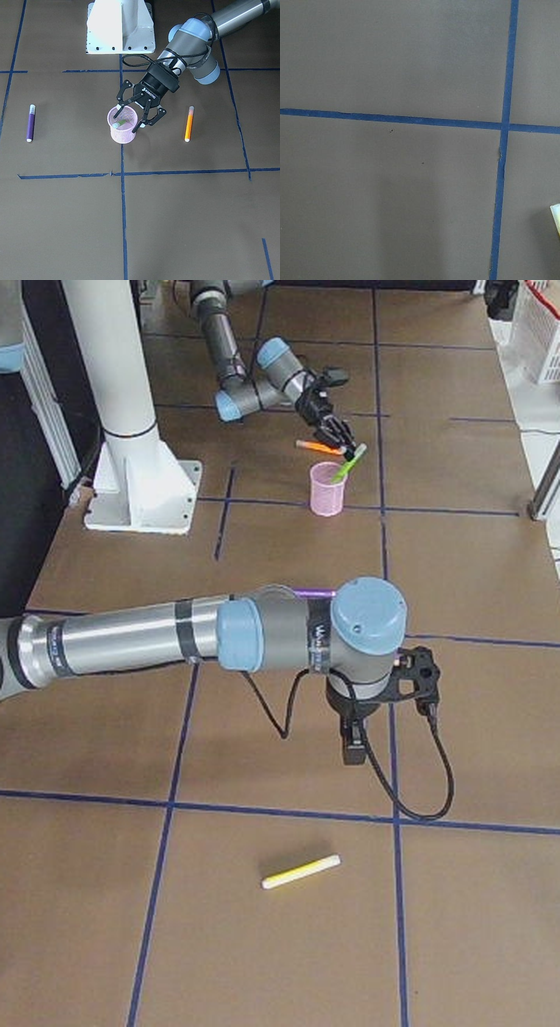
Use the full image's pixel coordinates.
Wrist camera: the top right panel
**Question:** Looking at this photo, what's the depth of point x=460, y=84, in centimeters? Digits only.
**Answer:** 38

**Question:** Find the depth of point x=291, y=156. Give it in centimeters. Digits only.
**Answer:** 41

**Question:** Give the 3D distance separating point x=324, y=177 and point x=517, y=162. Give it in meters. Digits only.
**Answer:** 0.28

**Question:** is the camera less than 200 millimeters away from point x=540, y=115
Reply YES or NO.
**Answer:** NO.

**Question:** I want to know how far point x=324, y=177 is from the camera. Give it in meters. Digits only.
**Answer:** 0.40

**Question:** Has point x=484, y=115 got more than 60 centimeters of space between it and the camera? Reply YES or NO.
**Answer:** NO.

